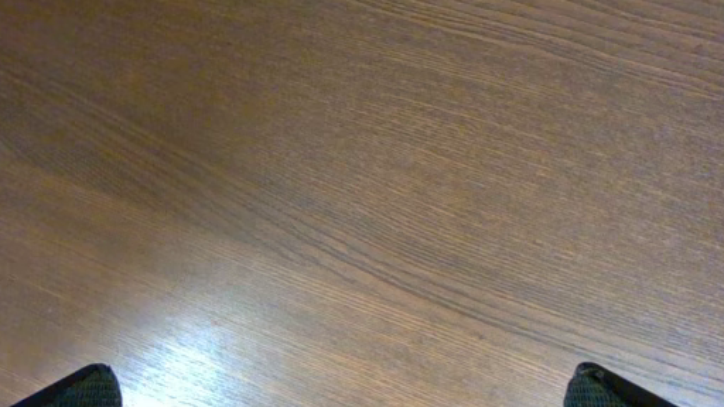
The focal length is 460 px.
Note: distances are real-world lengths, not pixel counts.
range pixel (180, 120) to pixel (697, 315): 13.8 in
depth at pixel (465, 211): 11.3 in
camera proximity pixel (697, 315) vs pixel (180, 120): Pixel (697, 315)
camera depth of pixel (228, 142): 12.5 in
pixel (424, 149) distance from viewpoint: 11.4 in
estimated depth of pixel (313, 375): 12.6 in
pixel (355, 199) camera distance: 11.9 in
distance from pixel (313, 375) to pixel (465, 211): 6.2 in
